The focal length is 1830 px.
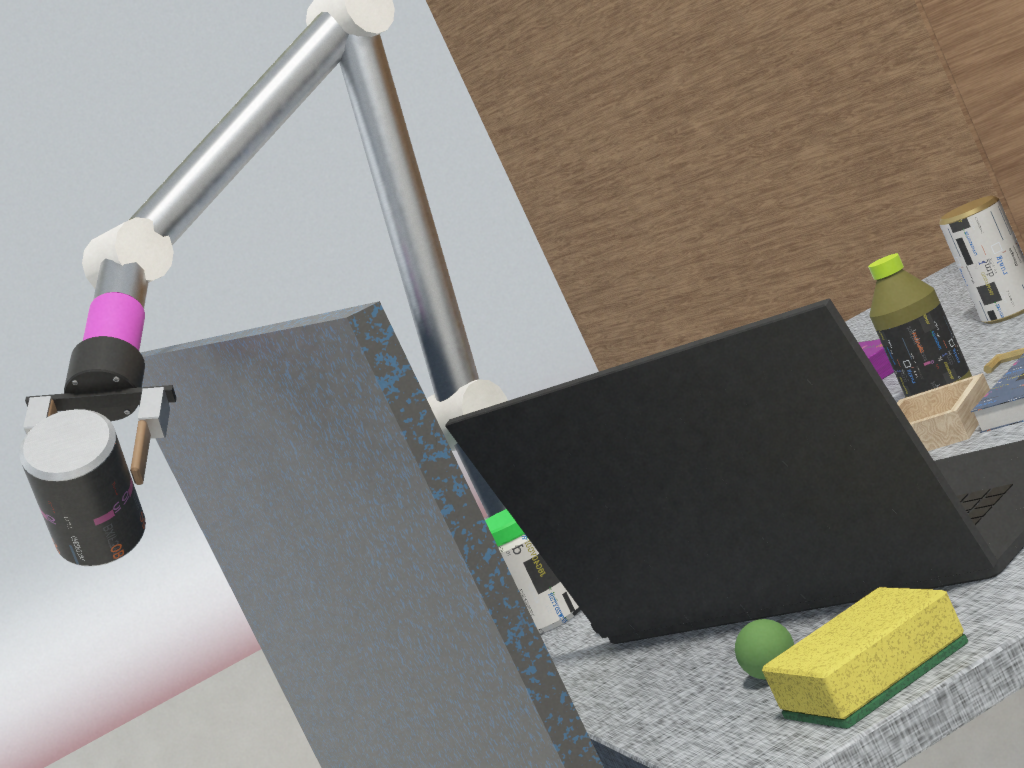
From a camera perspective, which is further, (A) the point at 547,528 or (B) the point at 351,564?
(A) the point at 547,528

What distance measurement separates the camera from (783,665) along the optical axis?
1125 mm

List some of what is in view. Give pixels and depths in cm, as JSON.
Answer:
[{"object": "can", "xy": [83, 487], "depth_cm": 138.3}, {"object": "sponge", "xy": [865, 656], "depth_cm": 109.3}]

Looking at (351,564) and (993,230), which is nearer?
(351,564)

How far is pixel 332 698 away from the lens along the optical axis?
5.686 feet

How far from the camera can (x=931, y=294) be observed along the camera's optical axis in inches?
66.89

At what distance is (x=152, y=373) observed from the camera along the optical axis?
1.80 metres

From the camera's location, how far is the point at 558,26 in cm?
607.4

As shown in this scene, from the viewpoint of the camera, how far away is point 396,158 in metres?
1.68

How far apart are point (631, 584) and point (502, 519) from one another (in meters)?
0.22

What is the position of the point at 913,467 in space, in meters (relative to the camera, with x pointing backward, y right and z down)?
(-1.189, 0.261, 0.054)

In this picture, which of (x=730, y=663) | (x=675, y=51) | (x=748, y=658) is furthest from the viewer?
(x=675, y=51)

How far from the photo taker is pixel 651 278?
628.7 cm

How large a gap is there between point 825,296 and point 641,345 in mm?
986

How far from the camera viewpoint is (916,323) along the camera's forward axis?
1.69 m

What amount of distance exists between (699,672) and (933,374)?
1.709 ft

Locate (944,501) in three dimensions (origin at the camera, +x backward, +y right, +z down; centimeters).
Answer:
(-119.4, 28.2, 7.7)

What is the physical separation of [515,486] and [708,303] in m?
4.78
